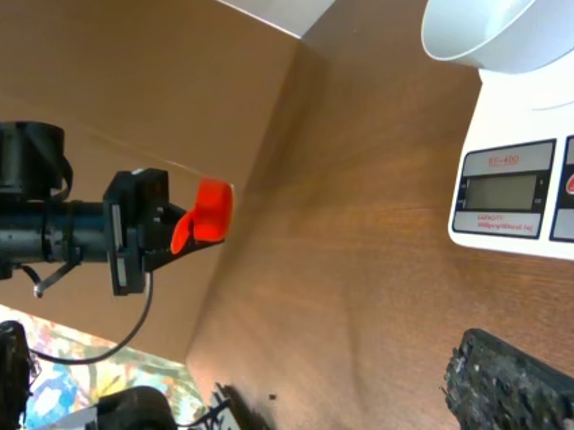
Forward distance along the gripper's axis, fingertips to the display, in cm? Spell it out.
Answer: Seventeen centimetres.
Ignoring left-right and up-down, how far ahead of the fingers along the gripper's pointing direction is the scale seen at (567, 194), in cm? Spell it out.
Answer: Thirteen centimetres.
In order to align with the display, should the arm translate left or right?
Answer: Right.
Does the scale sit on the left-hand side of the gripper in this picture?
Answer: Nope.
